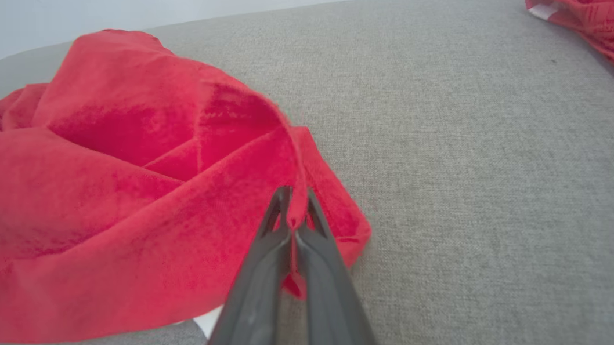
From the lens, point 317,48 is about 21.0 cm away.
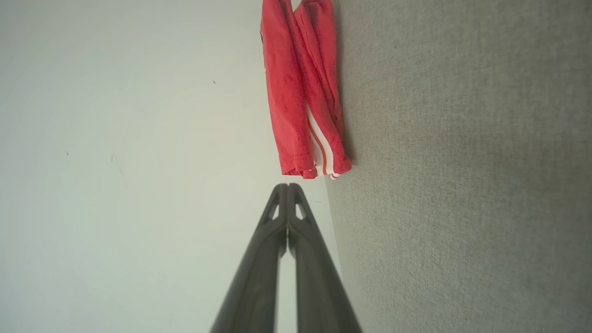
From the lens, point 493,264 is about 12.0 cm away.
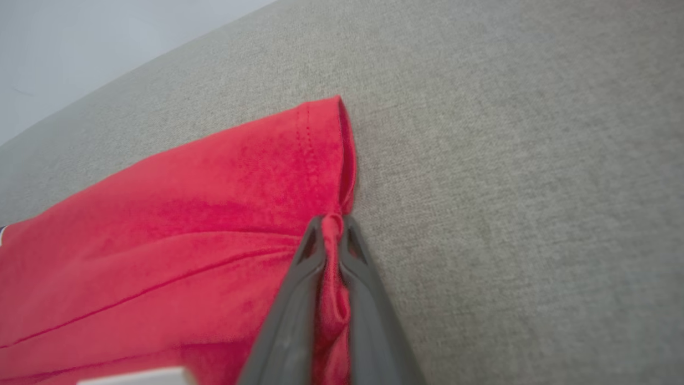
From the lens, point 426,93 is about 11.0 cm away.
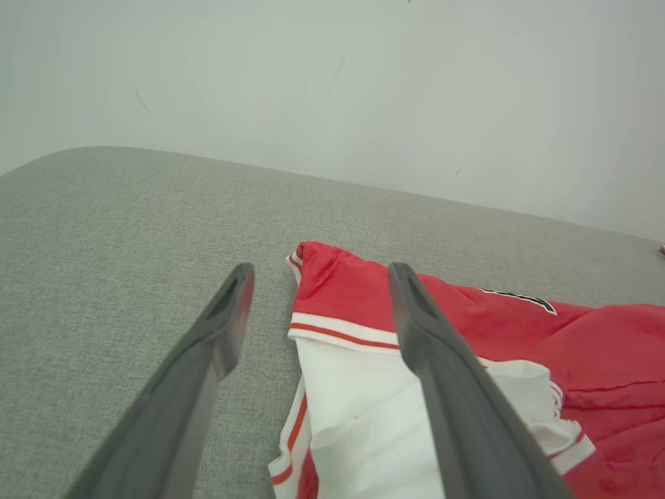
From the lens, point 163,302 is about 20.1 cm away.
